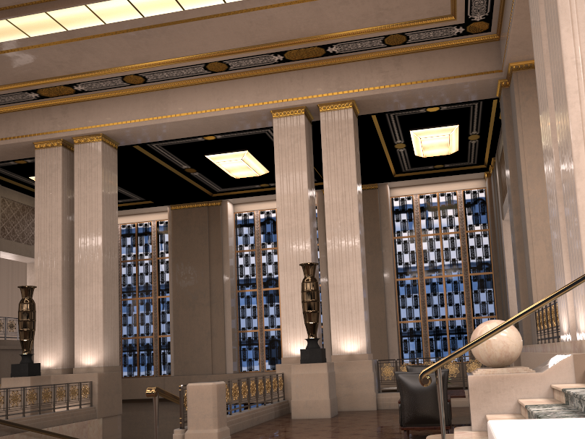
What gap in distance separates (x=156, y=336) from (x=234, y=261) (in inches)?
147

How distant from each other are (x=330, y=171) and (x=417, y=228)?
7465 mm

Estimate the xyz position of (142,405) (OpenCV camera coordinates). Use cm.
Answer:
(-499, 616, 2082)

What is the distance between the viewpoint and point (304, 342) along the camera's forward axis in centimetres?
1279

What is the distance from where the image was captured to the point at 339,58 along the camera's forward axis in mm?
13602

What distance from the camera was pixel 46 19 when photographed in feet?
39.4

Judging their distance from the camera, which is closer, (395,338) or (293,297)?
(293,297)

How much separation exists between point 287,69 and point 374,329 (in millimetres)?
8727

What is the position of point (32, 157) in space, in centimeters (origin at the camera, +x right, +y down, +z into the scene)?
(-647, -152, 1634)

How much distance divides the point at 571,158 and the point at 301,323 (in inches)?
305

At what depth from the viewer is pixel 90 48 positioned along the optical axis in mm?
13070

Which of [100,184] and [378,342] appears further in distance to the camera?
[378,342]

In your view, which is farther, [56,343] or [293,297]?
[56,343]

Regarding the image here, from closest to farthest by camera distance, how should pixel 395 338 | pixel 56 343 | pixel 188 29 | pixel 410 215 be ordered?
pixel 188 29 < pixel 56 343 < pixel 395 338 < pixel 410 215

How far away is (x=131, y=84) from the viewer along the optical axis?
14.5m

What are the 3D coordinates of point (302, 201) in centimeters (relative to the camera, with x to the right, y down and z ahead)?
(21, -37, 1342)

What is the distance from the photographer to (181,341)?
2059 cm

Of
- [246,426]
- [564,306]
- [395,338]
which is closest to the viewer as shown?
[564,306]

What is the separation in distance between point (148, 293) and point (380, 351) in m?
8.31

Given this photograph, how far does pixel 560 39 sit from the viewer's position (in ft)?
20.6

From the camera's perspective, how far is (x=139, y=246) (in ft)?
73.4

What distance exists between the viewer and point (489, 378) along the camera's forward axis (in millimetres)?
5762

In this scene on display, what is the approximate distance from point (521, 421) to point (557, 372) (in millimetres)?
4138
